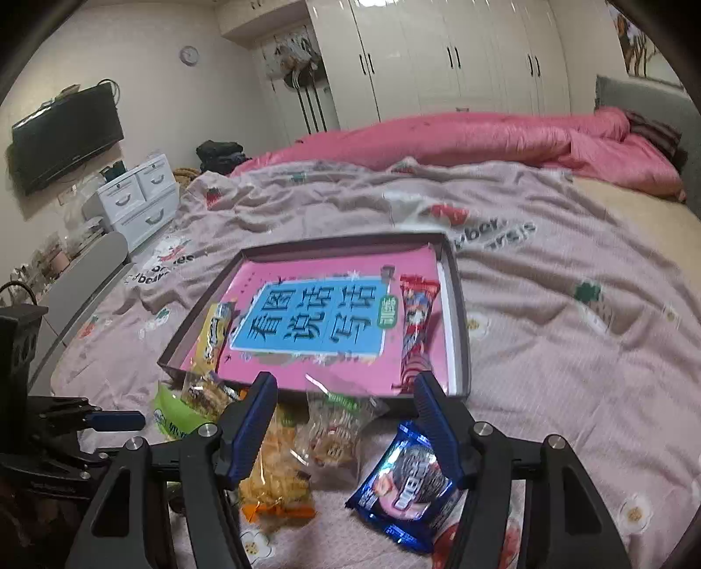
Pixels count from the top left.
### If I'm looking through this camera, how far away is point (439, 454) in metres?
0.077 m

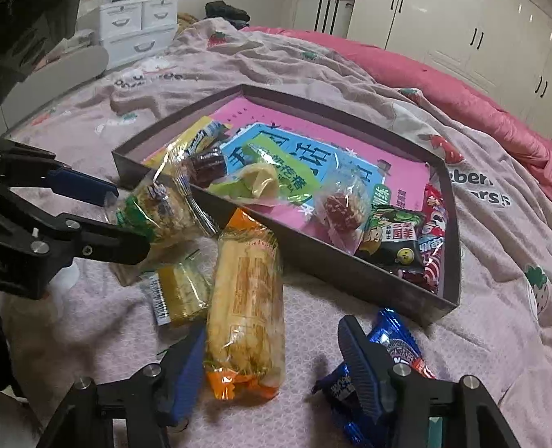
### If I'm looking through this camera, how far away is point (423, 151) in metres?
0.277 m

